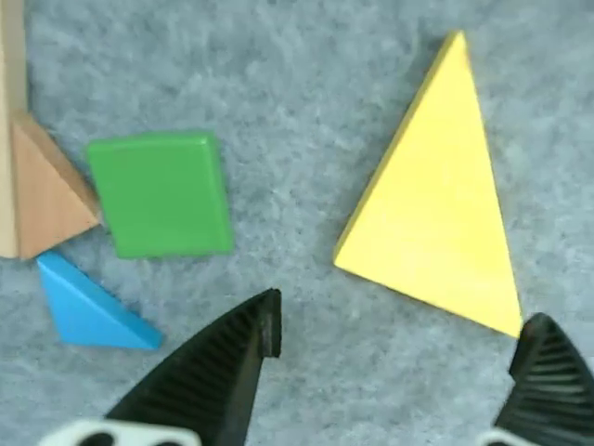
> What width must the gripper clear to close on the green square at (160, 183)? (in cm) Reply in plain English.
The estimated width of the green square at (160, 183) is 3.5 centimetres.
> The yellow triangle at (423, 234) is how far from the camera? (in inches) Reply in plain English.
The yellow triangle at (423, 234) sits 4.8 inches from the camera.
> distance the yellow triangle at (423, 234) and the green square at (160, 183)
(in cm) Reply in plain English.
The distance separating the yellow triangle at (423, 234) and the green square at (160, 183) is roughly 7.7 centimetres.
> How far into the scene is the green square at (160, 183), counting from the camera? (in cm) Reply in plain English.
The green square at (160, 183) appears at a camera distance of 11.7 centimetres.
